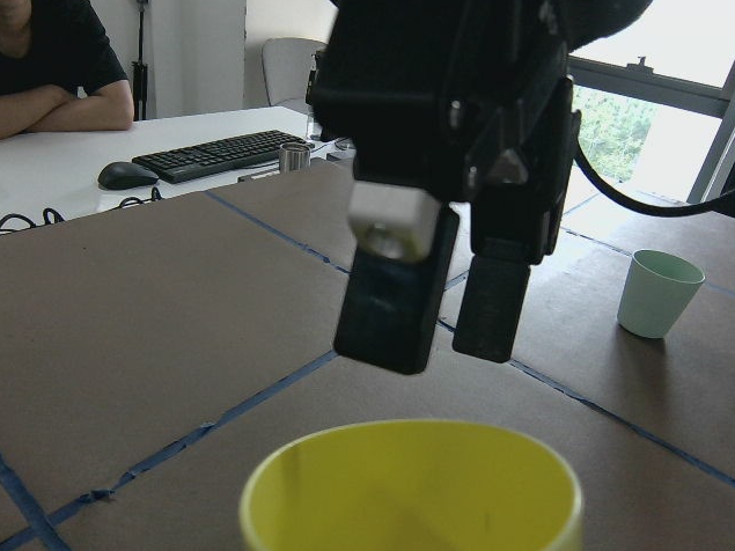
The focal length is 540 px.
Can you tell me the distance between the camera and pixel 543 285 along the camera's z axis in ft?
2.28

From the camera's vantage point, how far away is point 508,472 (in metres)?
0.13

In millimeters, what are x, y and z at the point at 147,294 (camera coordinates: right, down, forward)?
(-229, 20, 561)

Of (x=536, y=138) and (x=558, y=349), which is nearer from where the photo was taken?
(x=536, y=138)

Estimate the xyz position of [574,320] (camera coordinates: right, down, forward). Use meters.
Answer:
(0.242, 0.052, 0.630)

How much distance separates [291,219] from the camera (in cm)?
77.3

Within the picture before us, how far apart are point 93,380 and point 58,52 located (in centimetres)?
108.0

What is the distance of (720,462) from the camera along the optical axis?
456 mm

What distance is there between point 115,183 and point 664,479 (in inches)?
37.95

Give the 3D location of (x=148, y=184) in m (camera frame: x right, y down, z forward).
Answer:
(-0.420, -0.174, 1.034)

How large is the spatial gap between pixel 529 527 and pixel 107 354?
437mm

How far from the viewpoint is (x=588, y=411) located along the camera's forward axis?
0.49 m

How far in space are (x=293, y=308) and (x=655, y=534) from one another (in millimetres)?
376

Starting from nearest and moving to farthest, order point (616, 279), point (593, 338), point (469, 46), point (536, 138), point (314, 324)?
point (469, 46) → point (536, 138) → point (314, 324) → point (593, 338) → point (616, 279)

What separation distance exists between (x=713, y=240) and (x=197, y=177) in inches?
38.45

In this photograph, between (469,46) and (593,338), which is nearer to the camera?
(469,46)

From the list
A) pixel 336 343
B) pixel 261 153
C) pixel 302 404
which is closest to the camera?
pixel 336 343

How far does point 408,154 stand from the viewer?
0.14 meters

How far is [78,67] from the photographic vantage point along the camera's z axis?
4.097ft

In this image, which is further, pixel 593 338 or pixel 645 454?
pixel 593 338

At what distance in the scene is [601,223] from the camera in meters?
0.93

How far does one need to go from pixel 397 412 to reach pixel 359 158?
0.35 m

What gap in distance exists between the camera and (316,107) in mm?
138
